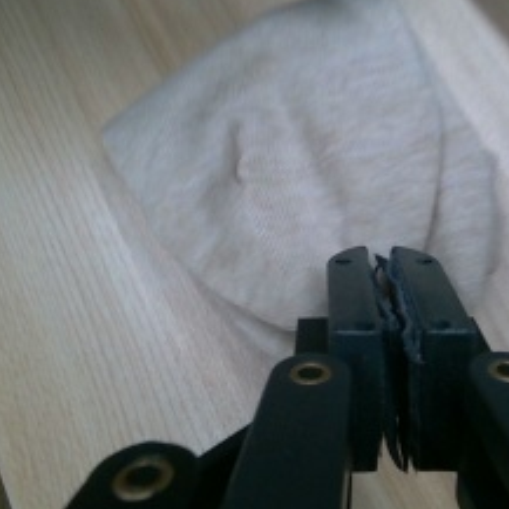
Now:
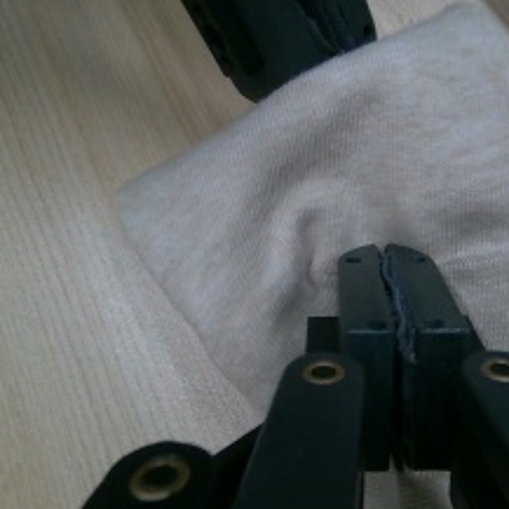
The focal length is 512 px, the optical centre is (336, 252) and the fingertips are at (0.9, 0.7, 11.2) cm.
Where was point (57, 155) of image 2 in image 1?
[48, 97]
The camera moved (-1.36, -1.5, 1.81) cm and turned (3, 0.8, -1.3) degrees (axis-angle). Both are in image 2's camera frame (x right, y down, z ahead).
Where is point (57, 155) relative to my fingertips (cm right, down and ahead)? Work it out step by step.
Same point in image 1: (48, 97)
Lens distortion: small
Corrected for the turn = (48, 97) rotated by (-3, -0.8, 1.3) degrees = (46, 118)
Parallax in y = 118 - 155 = -37 px
Pixels from centre = 118 - 252 = -134 px
Depth = (focal length * move down - pixels from centre * move ahead) / parallax = (512 * (-1.5) - (-134) * 1.81) / (-37) = (-768 - (-242.54)) / (-37) = -525.46 / (-37) = 14.2 cm
Right of the camera = (x - centre x) * depth / focal length = (57 - 336) * 14.2 / 512 = -7.7 cm
Down from the camera = (y - centre y) * depth / focal length = (155 - 252) * 14.2 / 512 = -2.7 cm
Offset = (right, down, depth) - fingertips = (-7.7, -2.7, 14.2) - (0.9, 0.7, 11.2) = (-8.6, -3.4, 3.0) cm
If I closed now, would that point be between the fingertips? no
